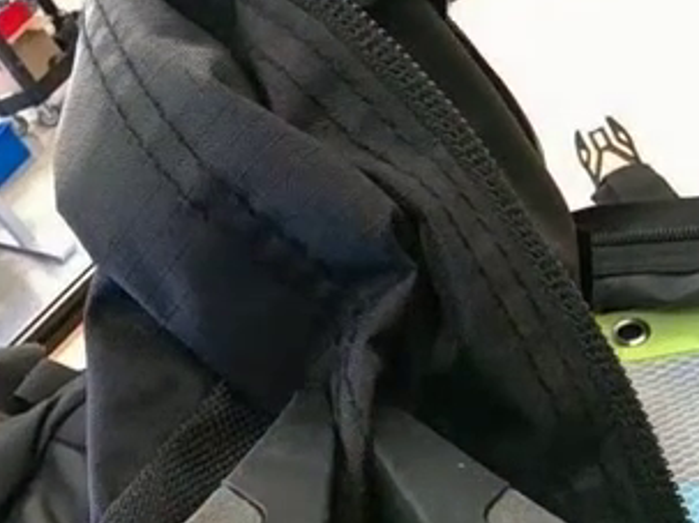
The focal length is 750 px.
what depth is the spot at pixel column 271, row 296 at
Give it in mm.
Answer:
111 mm, roughly.
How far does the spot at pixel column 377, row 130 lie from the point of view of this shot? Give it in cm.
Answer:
I'd say 10.9 cm.
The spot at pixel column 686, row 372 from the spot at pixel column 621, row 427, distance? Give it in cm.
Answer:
17.3 cm
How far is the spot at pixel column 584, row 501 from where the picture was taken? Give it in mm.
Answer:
117 mm, roughly.
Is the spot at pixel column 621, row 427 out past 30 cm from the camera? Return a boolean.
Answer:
False
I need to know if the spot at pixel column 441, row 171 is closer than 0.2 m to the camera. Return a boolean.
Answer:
True
